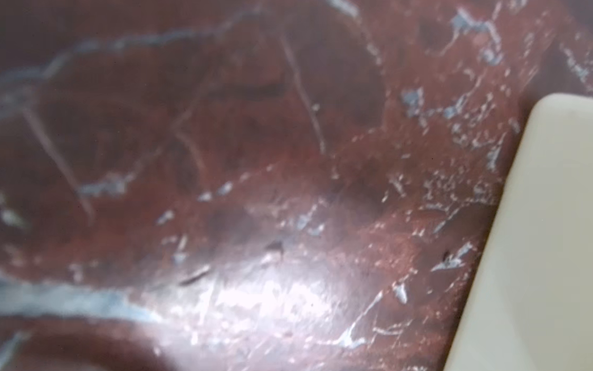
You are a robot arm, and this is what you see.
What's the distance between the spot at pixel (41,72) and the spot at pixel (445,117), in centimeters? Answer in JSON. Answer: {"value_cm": 8.5}
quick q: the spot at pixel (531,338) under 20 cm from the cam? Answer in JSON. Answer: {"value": true}
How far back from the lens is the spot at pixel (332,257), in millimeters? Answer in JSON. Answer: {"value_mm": 97}
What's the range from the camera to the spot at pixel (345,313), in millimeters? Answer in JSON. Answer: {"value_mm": 106}
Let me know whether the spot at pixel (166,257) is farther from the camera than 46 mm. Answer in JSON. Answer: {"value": true}
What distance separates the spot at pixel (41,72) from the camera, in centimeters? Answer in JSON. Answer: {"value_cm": 6.9}
